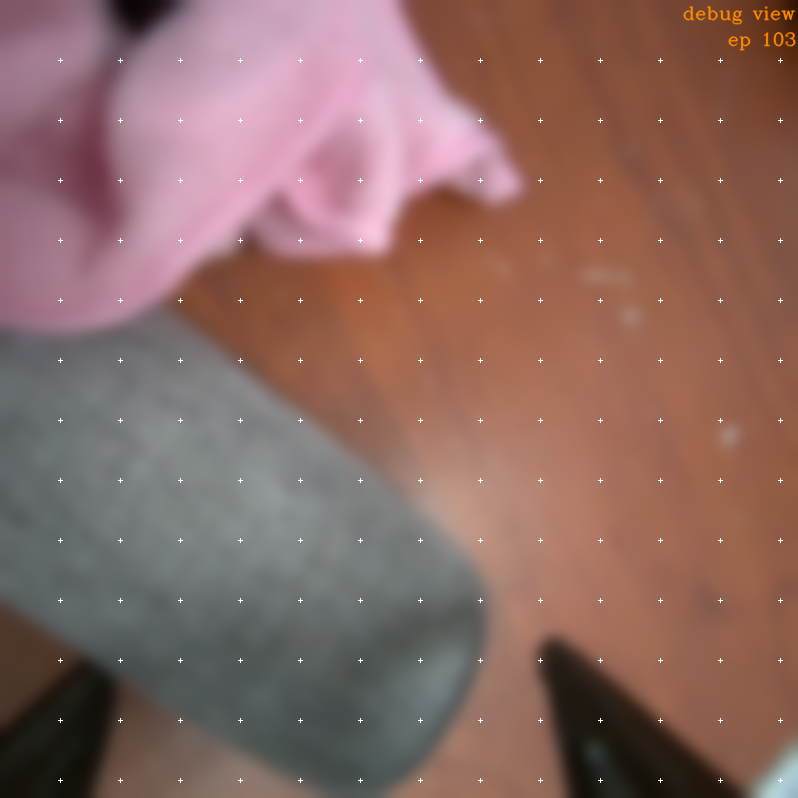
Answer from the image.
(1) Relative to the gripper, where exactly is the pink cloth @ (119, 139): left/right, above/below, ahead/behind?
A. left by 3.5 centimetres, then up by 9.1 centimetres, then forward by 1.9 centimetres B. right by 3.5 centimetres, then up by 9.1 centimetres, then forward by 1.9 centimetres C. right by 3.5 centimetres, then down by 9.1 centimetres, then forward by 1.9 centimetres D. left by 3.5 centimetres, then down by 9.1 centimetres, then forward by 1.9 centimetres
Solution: A.
